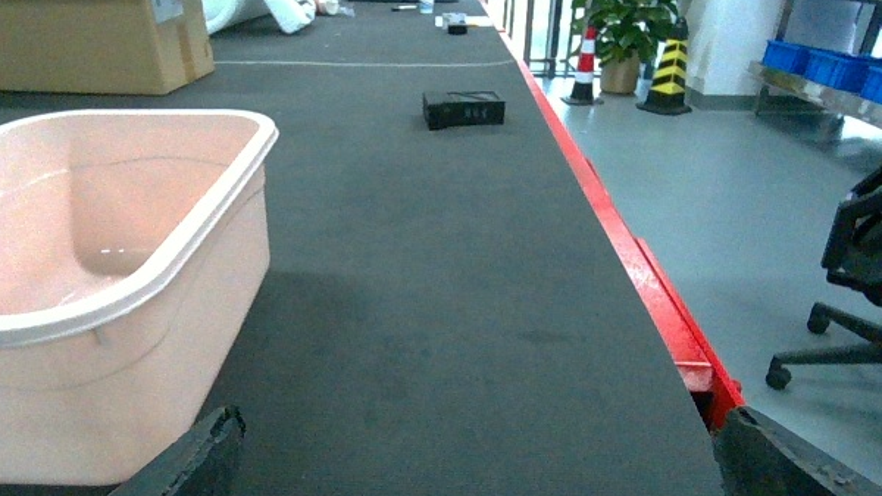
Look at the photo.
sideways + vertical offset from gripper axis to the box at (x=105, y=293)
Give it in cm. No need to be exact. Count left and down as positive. [16, 6]
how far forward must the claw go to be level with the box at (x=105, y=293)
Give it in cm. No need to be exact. 15
